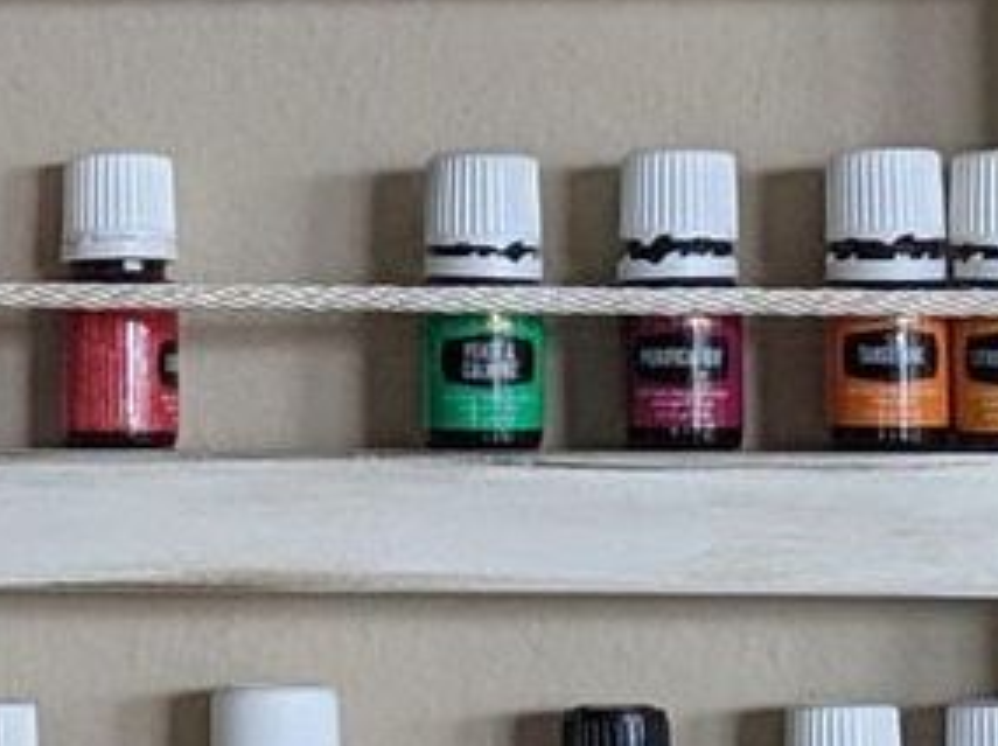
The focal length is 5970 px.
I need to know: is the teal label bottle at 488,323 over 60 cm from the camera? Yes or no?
Yes.
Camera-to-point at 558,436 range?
~116.4 cm.
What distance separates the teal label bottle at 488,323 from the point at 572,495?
~3.6 cm.
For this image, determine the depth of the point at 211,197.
~117.4 cm.
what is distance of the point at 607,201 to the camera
~116.6 cm.
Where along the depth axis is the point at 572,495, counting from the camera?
~112.6 cm.
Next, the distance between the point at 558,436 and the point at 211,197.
~8.2 cm.
